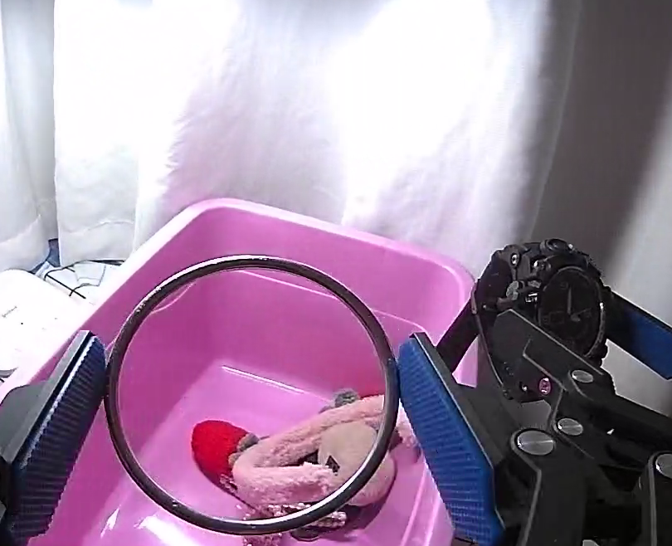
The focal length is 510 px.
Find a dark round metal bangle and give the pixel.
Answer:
(253, 392)

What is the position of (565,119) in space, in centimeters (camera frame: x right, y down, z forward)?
(17.6, -10.7, 34.3)

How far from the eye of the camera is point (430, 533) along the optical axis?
0.742 ft

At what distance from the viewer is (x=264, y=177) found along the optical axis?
46.1 centimetres

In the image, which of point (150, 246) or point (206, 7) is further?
point (150, 246)

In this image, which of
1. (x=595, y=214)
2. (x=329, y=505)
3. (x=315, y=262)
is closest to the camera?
(x=329, y=505)

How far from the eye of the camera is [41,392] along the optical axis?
0.084m

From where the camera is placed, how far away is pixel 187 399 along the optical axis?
47.8cm

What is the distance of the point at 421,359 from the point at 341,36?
355mm

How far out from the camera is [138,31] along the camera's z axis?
0.443 meters

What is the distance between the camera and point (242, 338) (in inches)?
19.79

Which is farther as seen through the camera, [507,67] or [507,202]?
[507,202]

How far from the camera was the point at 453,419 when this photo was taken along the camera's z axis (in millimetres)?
91

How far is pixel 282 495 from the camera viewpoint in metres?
0.311

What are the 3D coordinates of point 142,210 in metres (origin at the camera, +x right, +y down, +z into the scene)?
(-0.166, -0.052, 0.412)

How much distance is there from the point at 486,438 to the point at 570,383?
0.219 ft

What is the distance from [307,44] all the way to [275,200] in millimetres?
151

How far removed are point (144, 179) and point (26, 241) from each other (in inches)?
10.82
